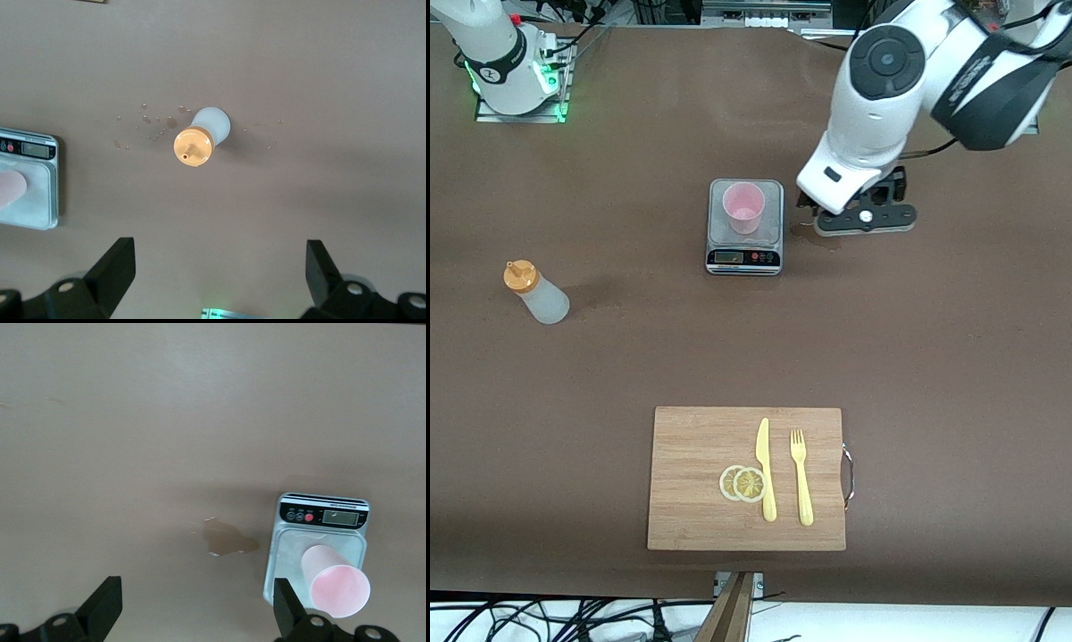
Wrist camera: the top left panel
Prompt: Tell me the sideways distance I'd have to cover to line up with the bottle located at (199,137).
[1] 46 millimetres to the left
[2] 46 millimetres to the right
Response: 1

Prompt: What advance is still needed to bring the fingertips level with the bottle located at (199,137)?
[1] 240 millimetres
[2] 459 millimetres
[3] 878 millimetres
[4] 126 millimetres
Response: 1

